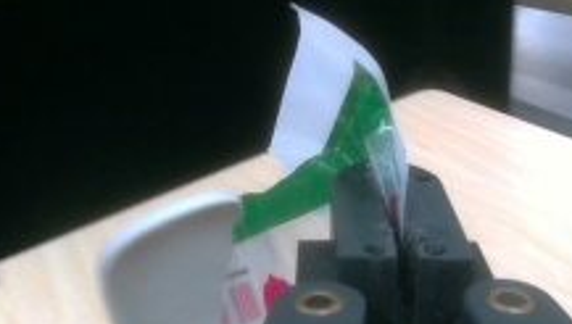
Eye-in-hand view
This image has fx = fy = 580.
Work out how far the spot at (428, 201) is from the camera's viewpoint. 9.2 centimeters
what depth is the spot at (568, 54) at 224.5 centimeters
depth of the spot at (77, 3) 98.8 centimeters
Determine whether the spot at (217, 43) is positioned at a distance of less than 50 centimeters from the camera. No
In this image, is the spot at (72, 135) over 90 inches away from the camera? No
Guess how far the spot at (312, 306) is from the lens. 7.0 centimeters
